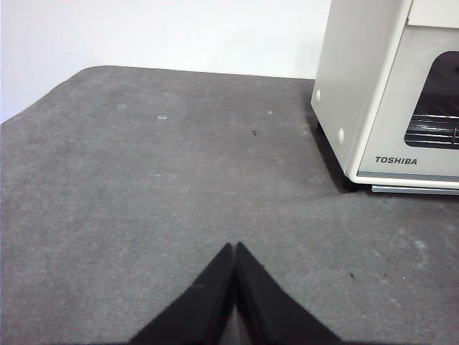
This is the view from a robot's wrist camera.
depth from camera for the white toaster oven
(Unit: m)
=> 0.286 meters
